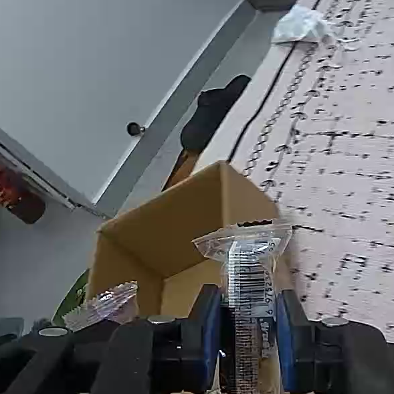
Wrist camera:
The distance between the lens and the spot at (361, 305) is 36 cm.
The straight-line distance between the spot at (26, 147) and the spot at (67, 270) is 43 cm.
The depth of the spot at (114, 348) is 9 cm.
The vector from the spot at (308, 356) to the spot at (114, 348) has a length of 4 cm.
